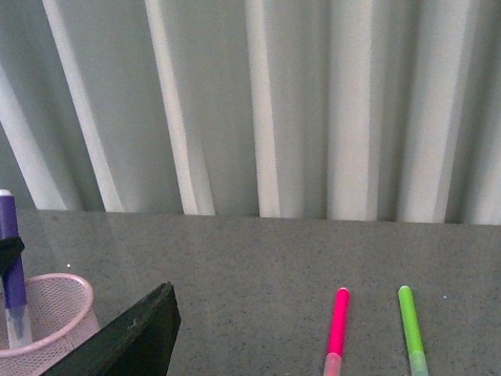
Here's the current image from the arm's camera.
(1) Is the left half of the image free of the purple pen located at (17, 313)?
(1) yes
(2) no
Solution: 2
(2) Which direction, right or left as seen in the image, should the pink pen located at (339, 319) be nudged to get it closer to the purple pen located at (17, 313)?
(1) right
(2) left
Solution: 2
